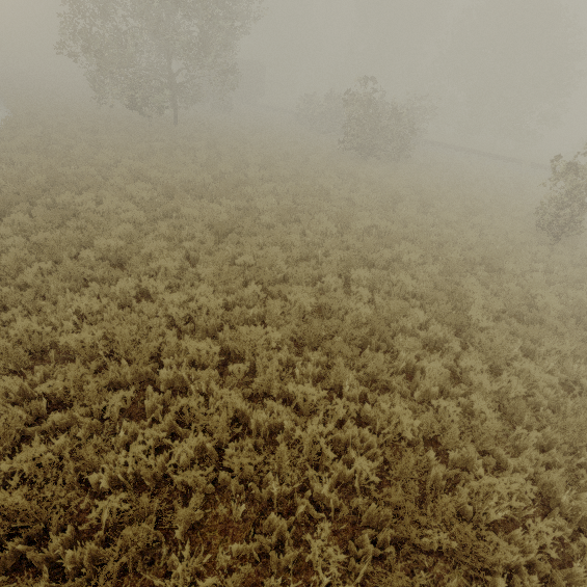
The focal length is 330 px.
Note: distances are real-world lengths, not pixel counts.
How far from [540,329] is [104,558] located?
8123 mm

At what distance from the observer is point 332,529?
389 cm

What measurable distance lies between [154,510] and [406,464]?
10.2 feet

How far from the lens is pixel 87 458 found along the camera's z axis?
402cm

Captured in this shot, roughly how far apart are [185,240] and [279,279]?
329 centimetres

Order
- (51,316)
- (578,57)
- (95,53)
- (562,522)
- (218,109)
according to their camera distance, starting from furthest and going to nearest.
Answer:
(218,109) > (578,57) > (95,53) > (51,316) > (562,522)

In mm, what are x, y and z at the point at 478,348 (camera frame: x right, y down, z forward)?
(3700, 1103, 6522)

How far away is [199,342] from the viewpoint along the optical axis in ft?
19.3

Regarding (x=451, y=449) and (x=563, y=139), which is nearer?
(x=451, y=449)

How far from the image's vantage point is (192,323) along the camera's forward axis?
21.2ft

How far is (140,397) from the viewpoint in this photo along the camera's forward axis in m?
5.22

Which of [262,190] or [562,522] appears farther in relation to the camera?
[262,190]

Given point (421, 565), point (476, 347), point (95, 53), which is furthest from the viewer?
point (95, 53)

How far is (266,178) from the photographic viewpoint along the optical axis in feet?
52.7

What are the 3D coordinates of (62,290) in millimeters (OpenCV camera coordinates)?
(-4642, -59, 6850)

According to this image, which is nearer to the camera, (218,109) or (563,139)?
(218,109)

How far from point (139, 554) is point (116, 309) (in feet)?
13.4

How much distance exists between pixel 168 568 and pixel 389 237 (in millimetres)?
9728

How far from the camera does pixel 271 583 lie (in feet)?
10.8

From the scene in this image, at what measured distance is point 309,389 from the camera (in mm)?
4851
